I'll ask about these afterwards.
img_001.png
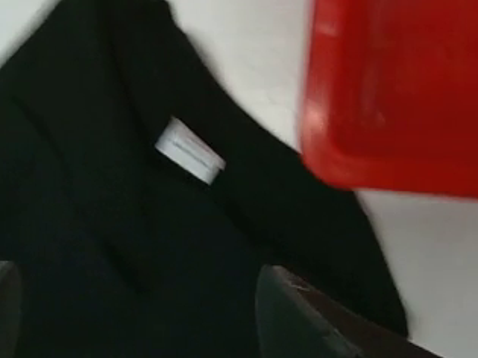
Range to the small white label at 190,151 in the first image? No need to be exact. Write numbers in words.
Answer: thirty-three centimetres
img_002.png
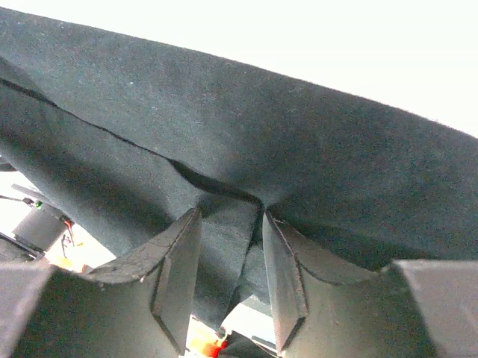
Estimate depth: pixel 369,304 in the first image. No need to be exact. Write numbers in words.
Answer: thirty-two centimetres
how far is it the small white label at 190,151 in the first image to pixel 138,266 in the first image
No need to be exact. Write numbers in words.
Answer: seven centimetres
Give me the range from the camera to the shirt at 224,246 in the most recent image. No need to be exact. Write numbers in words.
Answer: sixteen centimetres
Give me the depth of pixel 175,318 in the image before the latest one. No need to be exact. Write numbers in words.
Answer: thirty-three centimetres
